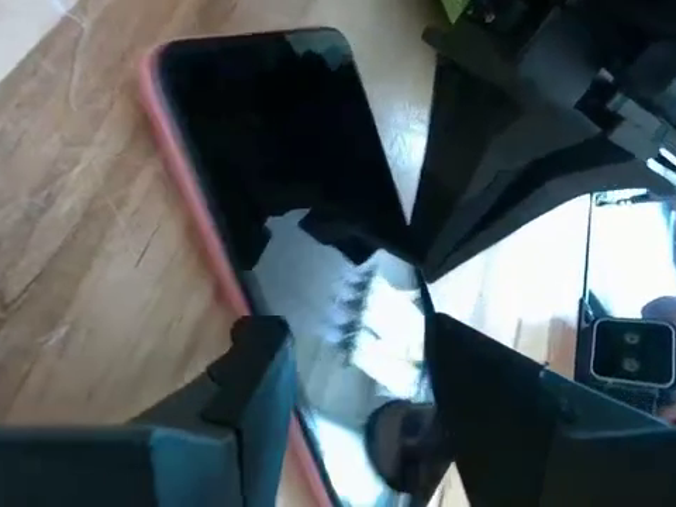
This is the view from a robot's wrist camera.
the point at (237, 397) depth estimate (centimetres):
6.4
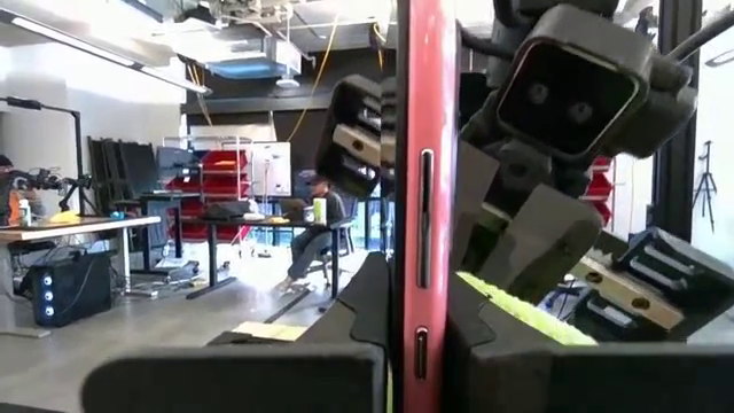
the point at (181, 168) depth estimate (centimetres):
448.9
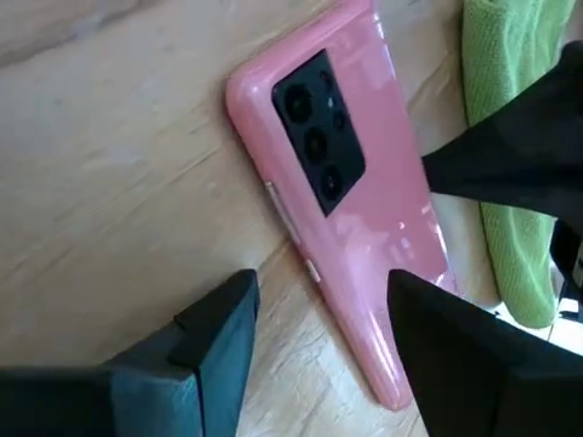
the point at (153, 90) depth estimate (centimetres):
7.9
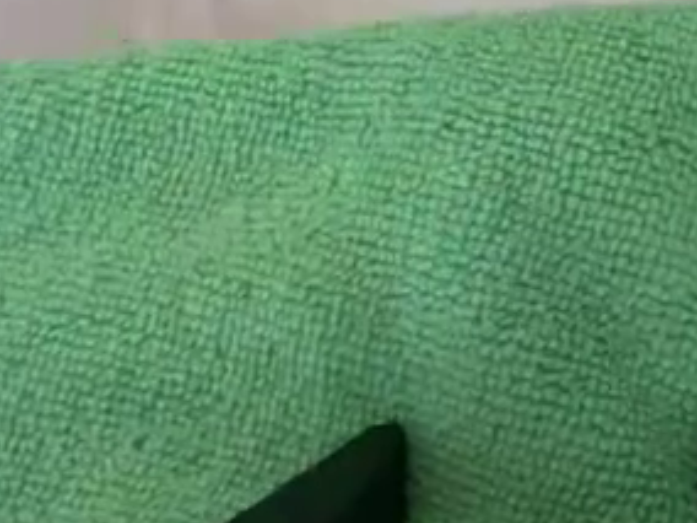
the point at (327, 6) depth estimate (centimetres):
12.3
